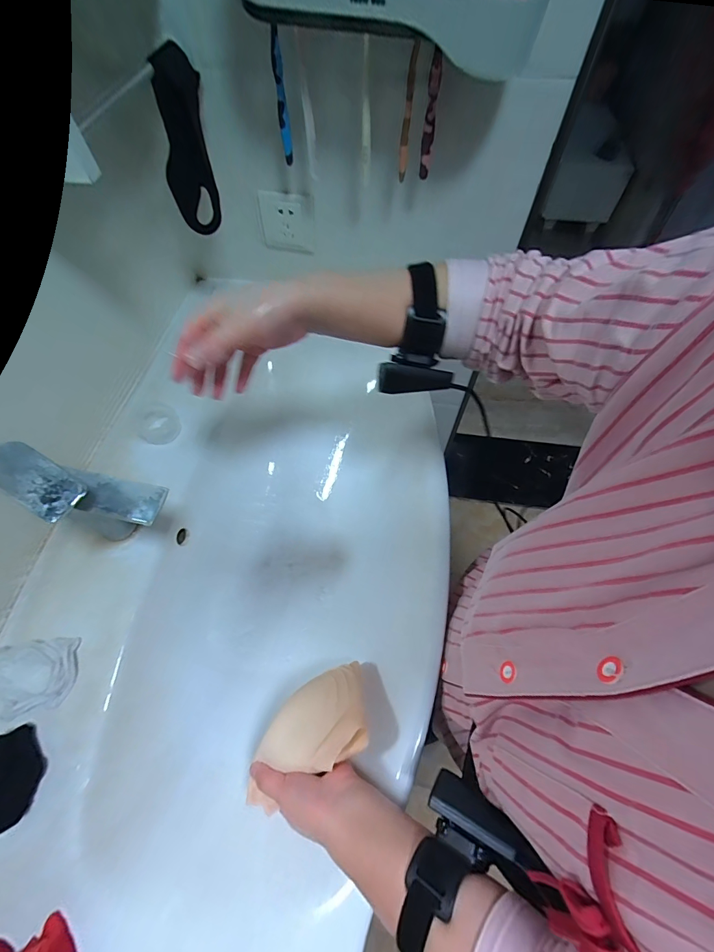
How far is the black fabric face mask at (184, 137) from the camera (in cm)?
48.6
